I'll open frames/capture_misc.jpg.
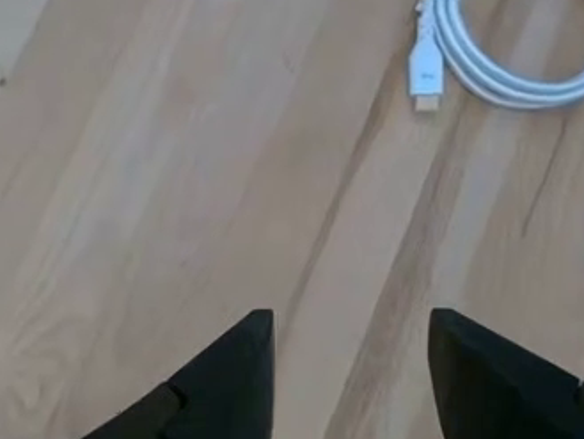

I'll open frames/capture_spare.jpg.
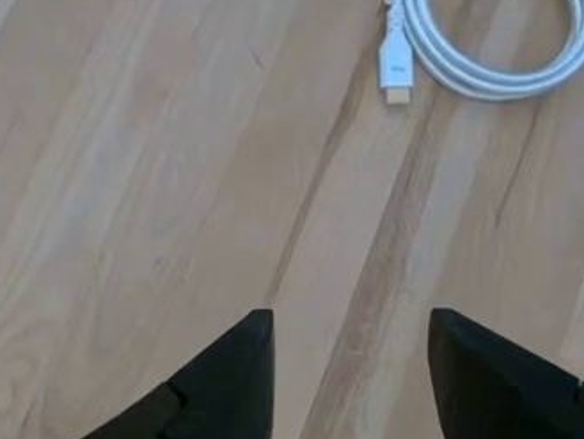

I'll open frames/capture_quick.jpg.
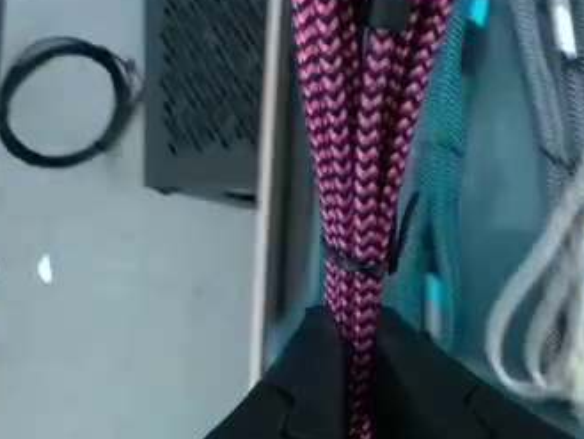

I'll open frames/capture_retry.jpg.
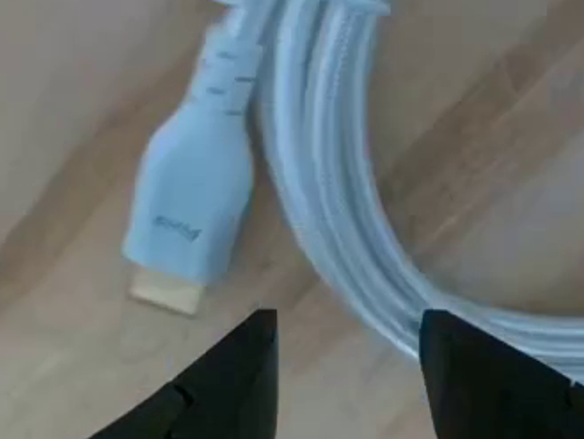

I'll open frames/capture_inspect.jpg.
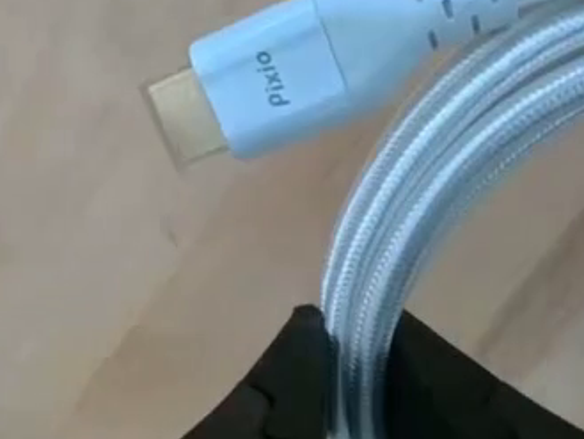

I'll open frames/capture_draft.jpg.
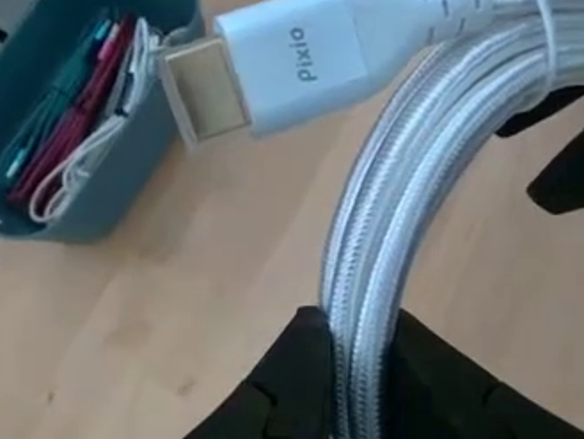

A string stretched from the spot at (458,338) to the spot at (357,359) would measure 291 mm.
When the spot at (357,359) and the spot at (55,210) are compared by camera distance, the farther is the spot at (55,210).
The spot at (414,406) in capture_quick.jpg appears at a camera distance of 69 mm.
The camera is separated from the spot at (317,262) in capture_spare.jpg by 332 mm.
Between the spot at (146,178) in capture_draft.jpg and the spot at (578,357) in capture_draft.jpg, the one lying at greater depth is the spot at (146,178) in capture_draft.jpg.
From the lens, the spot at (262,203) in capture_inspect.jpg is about 185 mm away.
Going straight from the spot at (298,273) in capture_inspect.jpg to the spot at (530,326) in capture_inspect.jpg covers 77 mm.
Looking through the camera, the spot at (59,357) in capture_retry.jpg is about 126 mm away.
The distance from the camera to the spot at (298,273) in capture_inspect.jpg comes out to 189 mm.
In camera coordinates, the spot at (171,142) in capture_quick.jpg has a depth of 592 mm.
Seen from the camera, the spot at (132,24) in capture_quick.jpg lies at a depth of 1314 mm.
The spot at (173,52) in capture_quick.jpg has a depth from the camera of 593 mm.
